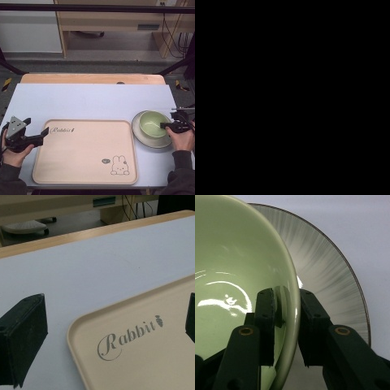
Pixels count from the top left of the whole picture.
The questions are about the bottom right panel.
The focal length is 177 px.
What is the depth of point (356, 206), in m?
0.14
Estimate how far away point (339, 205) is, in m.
0.14
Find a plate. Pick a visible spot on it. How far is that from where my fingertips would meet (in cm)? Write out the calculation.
Where the fingertips would meet: pixel (283, 302), depth ≈ 11.2 cm
Plate: pixel (333, 276), depth ≈ 11.3 cm
Forward = object depth - fingertip depth = 11.3 - 11.2 = 0.1 cm
Right of the fingertips ≈ 3.2 cm
Down from the fingertips ≈ -1.7 cm
Distance = sqrt(forward^2 + right^2 + down^2) = sqrt(0.1^2 + 3.2^2 + (-1.7)^2) = 3.6 cm
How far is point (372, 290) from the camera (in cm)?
12.3
